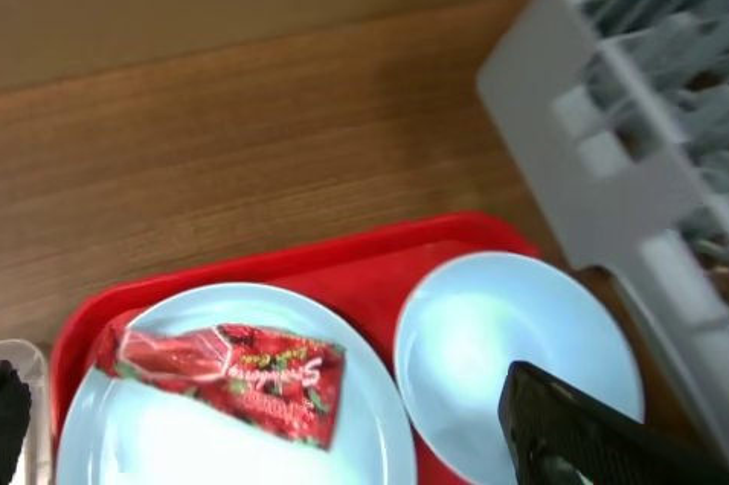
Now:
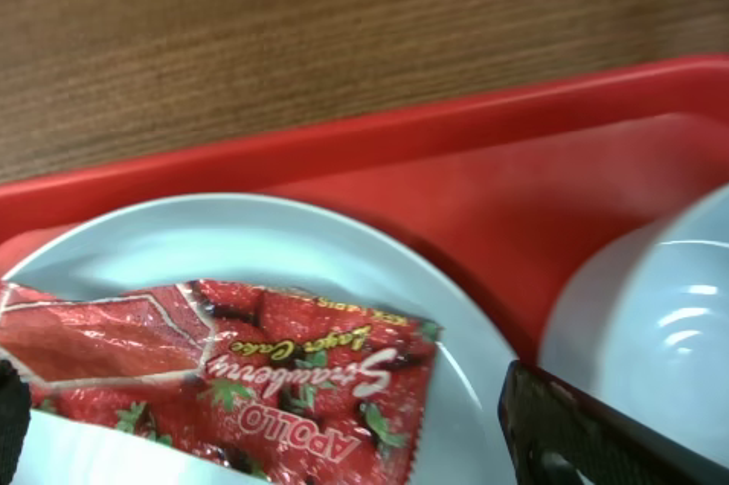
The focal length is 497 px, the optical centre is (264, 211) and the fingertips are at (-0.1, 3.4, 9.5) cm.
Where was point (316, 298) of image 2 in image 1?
[280, 332]
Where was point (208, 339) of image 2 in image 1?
[227, 354]
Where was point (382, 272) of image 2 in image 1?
[314, 321]
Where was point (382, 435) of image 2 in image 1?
[318, 405]
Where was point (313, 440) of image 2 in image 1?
[282, 409]
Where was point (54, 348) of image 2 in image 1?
[151, 360]
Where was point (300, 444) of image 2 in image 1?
[276, 412]
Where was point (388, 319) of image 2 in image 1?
[316, 343]
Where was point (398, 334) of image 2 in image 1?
[322, 350]
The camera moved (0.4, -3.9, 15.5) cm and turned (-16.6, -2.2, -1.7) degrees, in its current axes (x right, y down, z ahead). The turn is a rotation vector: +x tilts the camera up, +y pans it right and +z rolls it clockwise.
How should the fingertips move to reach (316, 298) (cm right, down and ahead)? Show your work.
In image 1: (280, 332)
Lens distortion: small
Without the rotation = (280, 332) rotated by (16.6, 2.2, 1.7) degrees = (297, 186)
Disparity in y = 186 − 298 = -112 px
Pixels from centre = 186 − 211 = -25 px
Depth = (focal length × move down − pixels from centre × move ahead) ÷ disparity = (497 × (-3.9) − (-25) × 15.5) ÷ (-112) = (-1938.3 − (-387.5)) ÷ (-112) = -1550.8 ÷ (-112) = 13.8 cm
Right of the camera = (x − centre x) × depth ÷ focal length = (316 − 264) × 13.8 ÷ 497 = 1.4 cm
Down from the camera = (y − centre y) × depth ÷ focal length = (298 − 211) × 13.8 ÷ 497 = 2.4 cm
Offset = (right, down, depth) − fingertips = (1.4, 2.4, 13.8) − (-0.1, 3.4, 9.5) = (1.5, -1.0, 4.3) cm
Would the fingertips close on that exact spot? no
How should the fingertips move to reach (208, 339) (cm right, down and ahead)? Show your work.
In image 1: (227, 354)
Lens distortion: small
Without the rotation = (227, 354) rotated by (16.6, 2.2, 1.7) degrees = (245, 205)
Disparity in y = 205 − 339 = -134 px
Pixels from centre = 205 − 211 = -6 px
Depth = (focal length × move down − pixels from centre × move ahead) ÷ disparity = (497 × (-3.9) − (-6) × 15.5) ÷ (-134) = (-1938.3 − (-93)) ÷ (-134) = -1845.3 ÷ (-134) = 13.8 cm
Right of the camera = (x − centre x) × depth ÷ focal length = (208 − 264) × 13.8 ÷ 497 = -1.6 cm
Down from the camera = (y − centre y) × depth ÷ focal length = (339 − 211) × 13.8 ÷ 497 = 3.6 cm
Offset = (right, down, depth) − fingertips = (-1.6, 3.6, 13.8) − (-0.1, 3.4, 9.5) = (-1.5, 0.2, 4.3) cm
Would the fingertips close on that exact spot? no
